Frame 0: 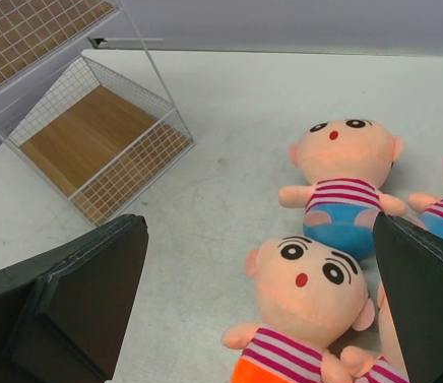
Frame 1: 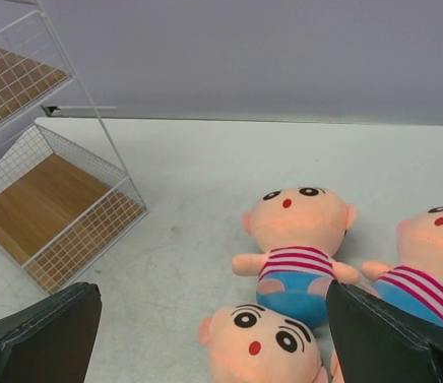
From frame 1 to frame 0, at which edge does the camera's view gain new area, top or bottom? bottom
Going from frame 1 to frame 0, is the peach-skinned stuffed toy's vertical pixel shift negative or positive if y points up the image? positive
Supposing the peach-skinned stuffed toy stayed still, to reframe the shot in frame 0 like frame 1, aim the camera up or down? up
